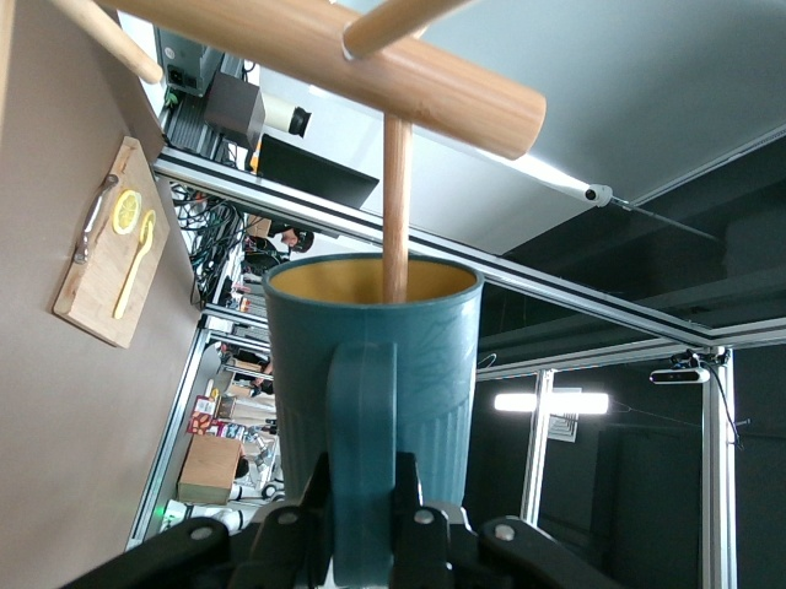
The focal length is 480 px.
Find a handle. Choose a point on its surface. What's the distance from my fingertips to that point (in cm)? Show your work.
Where the fingertips would meet: pixel (367, 479), depth ≈ 16.4 cm
Handle: pixel (361, 377), depth ≈ 12.6 cm
Forward = object depth - fingertip depth = 12.6 - 16.4 = -3.8 cm
Right of the fingertips ≈ 0.1 cm
Down from the fingertips ≈ -4.2 cm
Distance = sqrt(forward^2 + right^2 + down^2) = sqrt((-3.8)^2 + 0.1^2 + (-4.2)^2) = 5.7 cm
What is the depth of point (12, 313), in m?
0.452
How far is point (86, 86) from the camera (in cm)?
47.0
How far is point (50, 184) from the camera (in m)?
0.456
